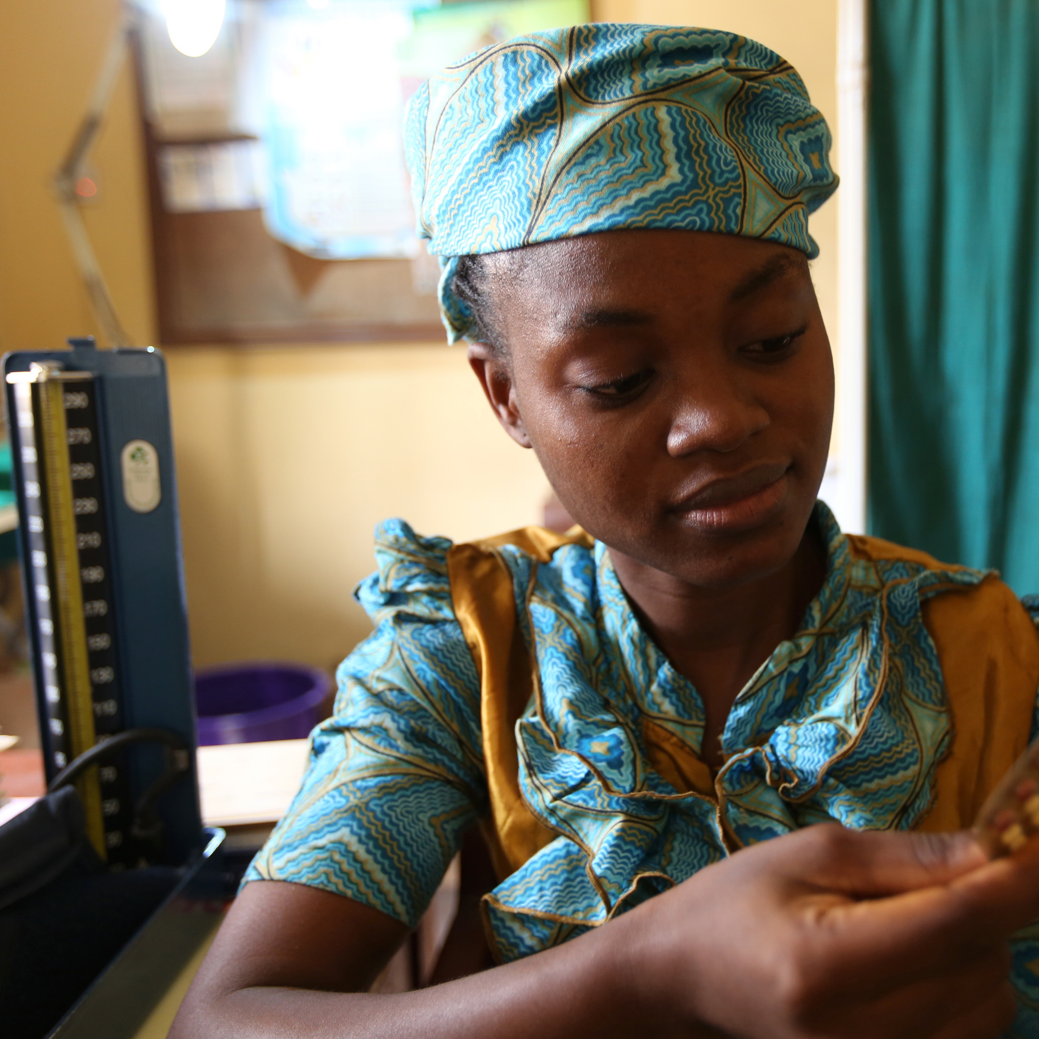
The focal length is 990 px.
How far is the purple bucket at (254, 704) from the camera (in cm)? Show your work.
Edge pixels: (196, 704), (331, 694)
Real size ~ 32.9 cm
Size in the image = sqrt((331 - 196)**2 + (704 - 694)**2) = 135 px
Distance from the camera = focal length * real size / size in the image = 990 * 32.9 / 135 = 241.3 cm
